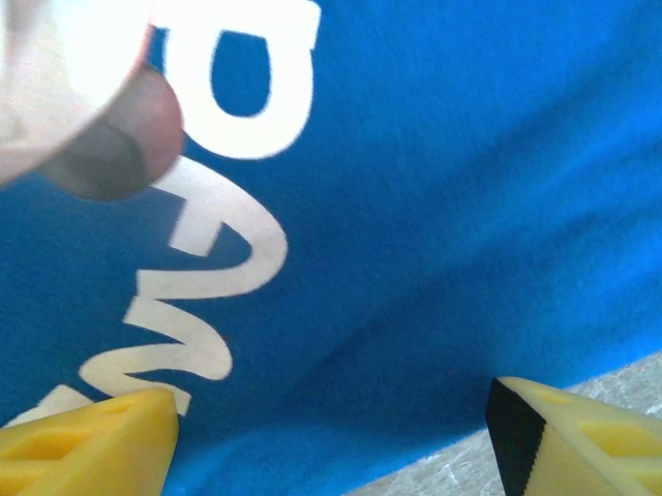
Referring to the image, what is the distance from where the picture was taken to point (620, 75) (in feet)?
0.267

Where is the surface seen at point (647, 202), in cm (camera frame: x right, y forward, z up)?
(7.4, 9.3, 1.1)

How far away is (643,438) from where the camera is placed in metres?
0.067

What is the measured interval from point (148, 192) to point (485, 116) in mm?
67

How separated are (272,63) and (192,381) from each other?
70 millimetres

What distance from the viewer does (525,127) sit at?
0.081 m

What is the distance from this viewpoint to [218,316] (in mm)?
88

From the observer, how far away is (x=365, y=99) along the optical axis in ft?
0.249

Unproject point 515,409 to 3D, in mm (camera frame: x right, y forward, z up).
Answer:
(39, 83, -33)

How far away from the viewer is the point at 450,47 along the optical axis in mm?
74

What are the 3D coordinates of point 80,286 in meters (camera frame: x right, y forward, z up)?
(-0.049, 0.081, -0.008)

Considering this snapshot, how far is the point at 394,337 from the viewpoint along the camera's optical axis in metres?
0.095

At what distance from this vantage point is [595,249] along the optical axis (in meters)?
0.095

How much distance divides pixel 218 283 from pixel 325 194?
2.9 cm

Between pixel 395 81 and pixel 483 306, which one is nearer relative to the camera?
pixel 395 81

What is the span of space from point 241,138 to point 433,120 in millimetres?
37

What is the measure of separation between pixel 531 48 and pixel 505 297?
0.053 meters

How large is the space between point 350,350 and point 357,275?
1.9 centimetres

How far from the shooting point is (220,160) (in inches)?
3.01
